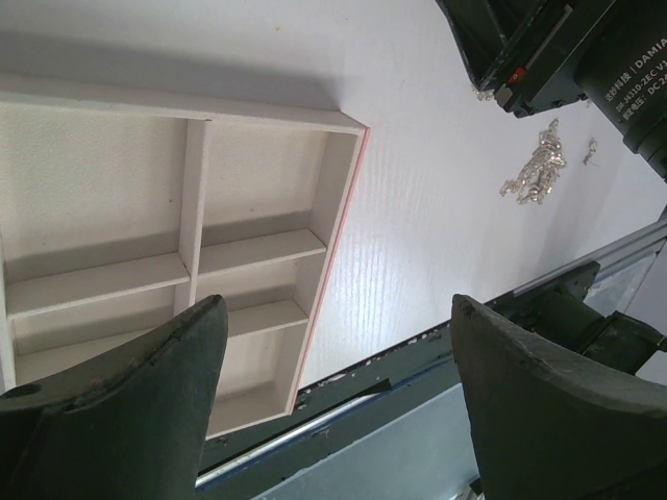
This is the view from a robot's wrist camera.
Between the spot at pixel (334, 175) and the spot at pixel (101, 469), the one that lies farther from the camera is the spot at pixel (334, 175).
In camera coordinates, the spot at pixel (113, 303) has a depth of 24 centimetres.
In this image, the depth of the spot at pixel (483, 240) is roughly 41 centimetres.
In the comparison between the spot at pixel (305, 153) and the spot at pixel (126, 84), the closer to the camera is the spot at pixel (126, 84).
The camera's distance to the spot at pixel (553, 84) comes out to 18 centimetres.
